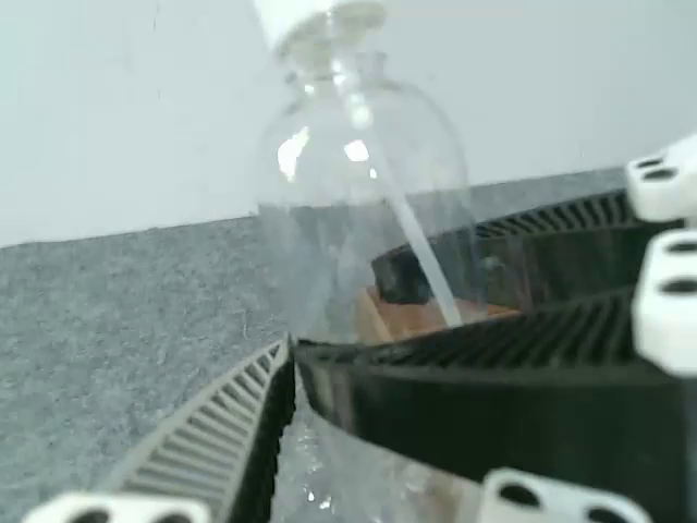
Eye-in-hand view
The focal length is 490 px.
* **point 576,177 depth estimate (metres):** 0.543
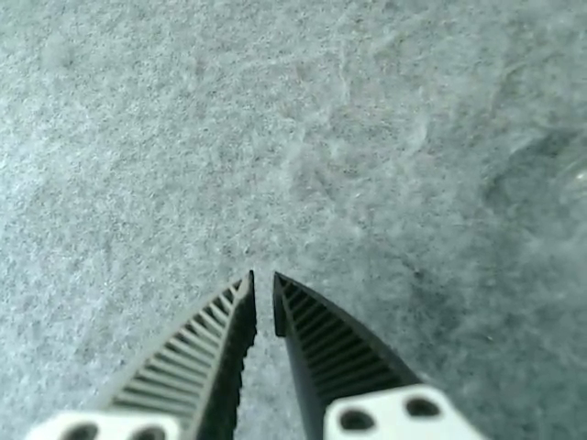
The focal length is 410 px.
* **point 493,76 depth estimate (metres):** 0.157
